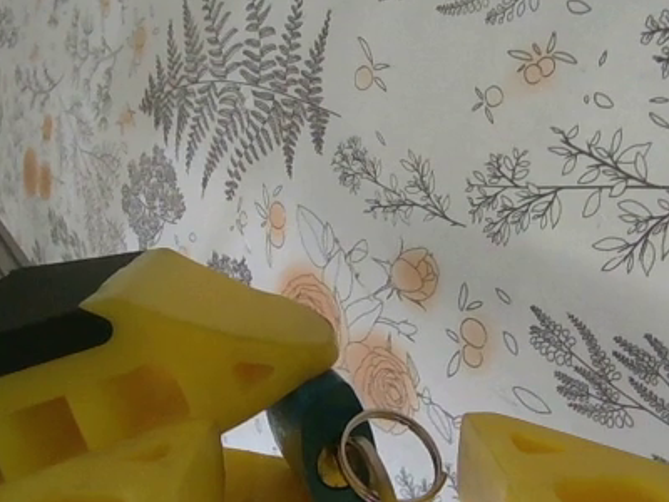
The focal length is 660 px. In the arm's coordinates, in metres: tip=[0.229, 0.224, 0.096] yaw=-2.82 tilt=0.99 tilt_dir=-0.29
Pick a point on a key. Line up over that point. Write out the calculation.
Key: pixel (316, 455)
Where the gripper would land: (340, 445)
Gap right in the picture ≈ -0.003 m
Gap up in the picture ≈ -0.001 m
Picture right, in the arm's axes = (cos(yaw), sin(yaw)) = (cos(-2.82), sin(-2.82)) = (-0.949, -0.316)
Picture up, in the arm's axes = (-sin(yaw), cos(yaw)) = (0.316, -0.949)
Move = gap right * picture right + gap up * picture up = -0.003 * (-0.949, -0.316) + (-0.001) * (0.316, -0.949) = (0.003, 0.002) m
New position = tip + move = (0.229, 0.224) + (0.003, 0.002) = (0.232, 0.226) m
Distance to move = sqrt(0.003^2 + 0.002^2) = 0.004 m
Lined up already (within 0.02 m)? 0.004 < 0.02, so yes
